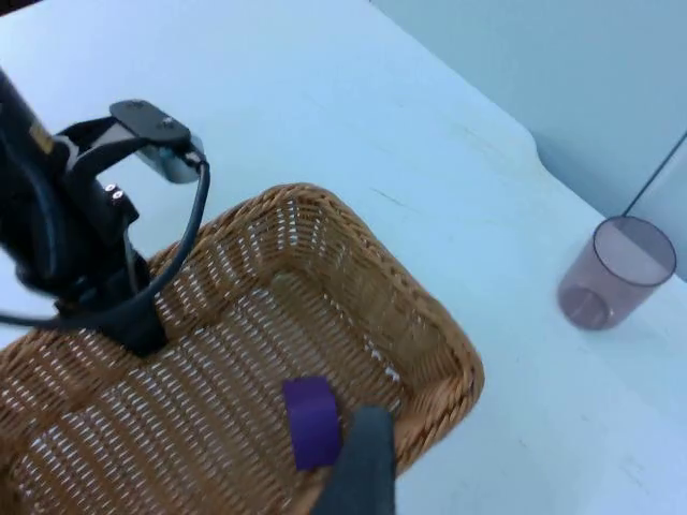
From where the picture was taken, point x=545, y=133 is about 0.737 m away.
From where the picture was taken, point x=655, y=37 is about 0.576 m away.
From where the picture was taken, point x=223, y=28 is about 0.788 m away.
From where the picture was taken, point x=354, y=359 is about 0.568 m away.
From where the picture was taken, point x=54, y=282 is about 0.374 m away.
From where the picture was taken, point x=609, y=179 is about 0.705 m away.
